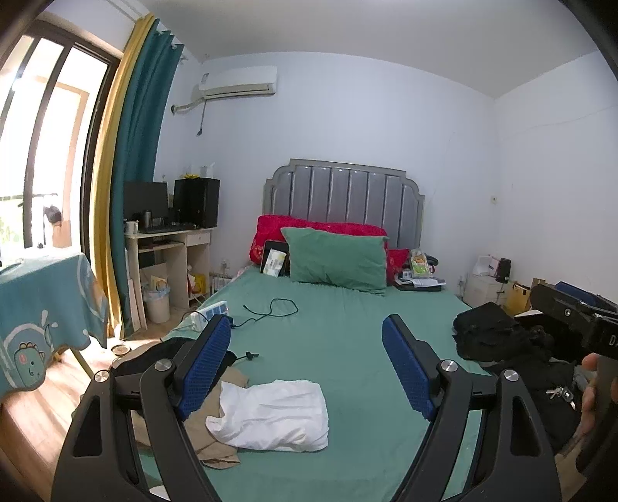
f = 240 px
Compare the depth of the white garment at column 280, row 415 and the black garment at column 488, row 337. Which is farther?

the black garment

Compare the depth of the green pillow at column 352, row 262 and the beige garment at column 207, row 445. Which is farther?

the green pillow

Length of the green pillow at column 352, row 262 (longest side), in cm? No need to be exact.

roughly 62 cm

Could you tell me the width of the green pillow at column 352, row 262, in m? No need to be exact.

roughly 0.32 m

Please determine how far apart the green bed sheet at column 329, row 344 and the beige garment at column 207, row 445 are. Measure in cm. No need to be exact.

roughly 59 cm

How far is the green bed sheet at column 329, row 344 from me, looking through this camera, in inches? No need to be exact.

roughly 33 in

